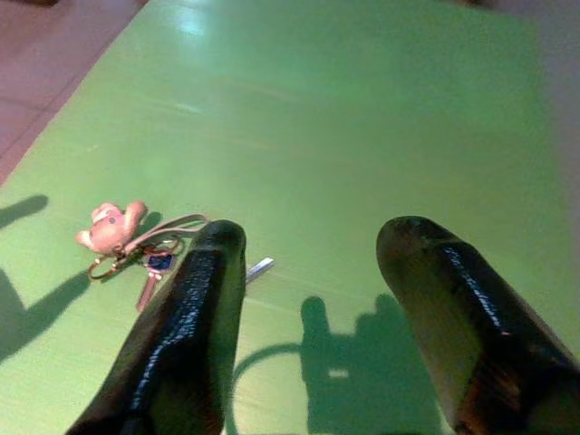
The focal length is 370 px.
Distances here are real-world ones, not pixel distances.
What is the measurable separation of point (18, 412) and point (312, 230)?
0.660 feet

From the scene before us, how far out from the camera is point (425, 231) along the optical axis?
3.37 inches

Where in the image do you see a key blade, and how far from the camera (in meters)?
(258, 267), 0.251 meters

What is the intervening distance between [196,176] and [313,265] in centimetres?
11.5

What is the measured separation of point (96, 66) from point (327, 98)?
0.221m

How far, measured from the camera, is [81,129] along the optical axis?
306 millimetres

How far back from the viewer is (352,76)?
0.372 m

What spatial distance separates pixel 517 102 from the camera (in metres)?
0.373

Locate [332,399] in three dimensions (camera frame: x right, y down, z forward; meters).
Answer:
(0.025, 0.108, 0.214)

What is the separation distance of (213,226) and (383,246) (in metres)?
0.046

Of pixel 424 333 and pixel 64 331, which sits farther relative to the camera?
pixel 64 331

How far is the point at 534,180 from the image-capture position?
0.318 m

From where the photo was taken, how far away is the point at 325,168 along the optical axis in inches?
11.96

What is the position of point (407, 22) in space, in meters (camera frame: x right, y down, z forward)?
(0.140, -0.228, 0.437)

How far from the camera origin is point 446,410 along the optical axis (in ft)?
0.240

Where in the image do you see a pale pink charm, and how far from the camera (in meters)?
(110,227), 0.244 meters

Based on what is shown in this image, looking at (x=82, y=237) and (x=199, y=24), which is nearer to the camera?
(x=82, y=237)

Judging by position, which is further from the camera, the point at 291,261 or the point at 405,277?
the point at 291,261

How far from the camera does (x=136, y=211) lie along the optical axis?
0.828ft
